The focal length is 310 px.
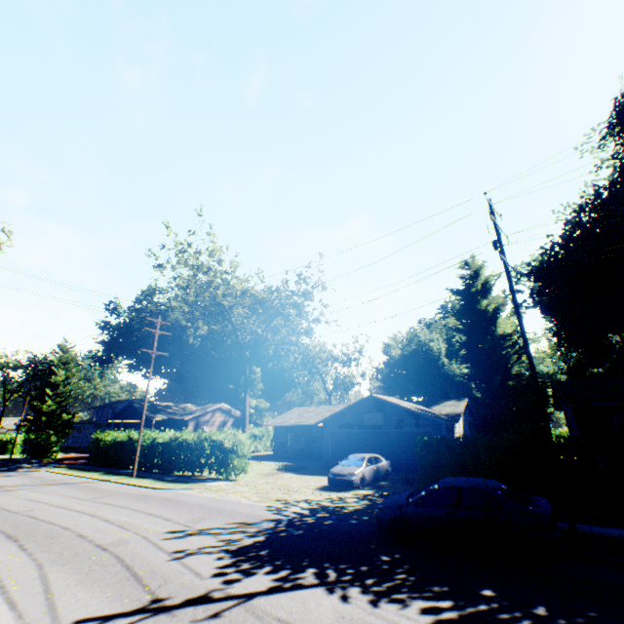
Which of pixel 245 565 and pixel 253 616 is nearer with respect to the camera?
pixel 253 616

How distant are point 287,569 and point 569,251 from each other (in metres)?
34.0

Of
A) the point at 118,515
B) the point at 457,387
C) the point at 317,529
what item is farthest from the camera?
the point at 457,387

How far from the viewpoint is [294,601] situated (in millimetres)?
6250

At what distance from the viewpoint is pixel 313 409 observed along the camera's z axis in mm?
38875

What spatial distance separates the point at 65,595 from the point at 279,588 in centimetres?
449

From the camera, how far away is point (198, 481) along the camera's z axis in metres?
19.9

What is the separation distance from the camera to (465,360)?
126 ft

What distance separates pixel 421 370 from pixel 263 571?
166 feet

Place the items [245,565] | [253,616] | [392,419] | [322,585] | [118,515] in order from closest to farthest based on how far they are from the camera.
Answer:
[253,616] → [322,585] → [245,565] → [118,515] → [392,419]

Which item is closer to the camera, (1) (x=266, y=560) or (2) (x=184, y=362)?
(1) (x=266, y=560)

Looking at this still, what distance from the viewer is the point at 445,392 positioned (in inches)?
2163

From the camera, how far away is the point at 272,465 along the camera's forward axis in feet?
92.6

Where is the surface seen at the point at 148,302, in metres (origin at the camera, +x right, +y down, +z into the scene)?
(-37.36, -2.12, 71.38)

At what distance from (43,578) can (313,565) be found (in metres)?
6.37

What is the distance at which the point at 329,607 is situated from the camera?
6004 millimetres

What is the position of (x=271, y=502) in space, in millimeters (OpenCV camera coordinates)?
(-1845, 8692, 14227)

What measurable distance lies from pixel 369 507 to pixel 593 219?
3269 cm

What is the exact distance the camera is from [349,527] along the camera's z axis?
1062cm

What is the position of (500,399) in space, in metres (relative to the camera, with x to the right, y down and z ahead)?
(21.20, 9.81, 35.06)

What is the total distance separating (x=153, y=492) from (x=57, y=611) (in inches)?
482

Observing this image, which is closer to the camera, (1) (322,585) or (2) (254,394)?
(1) (322,585)

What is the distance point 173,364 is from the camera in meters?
79.0
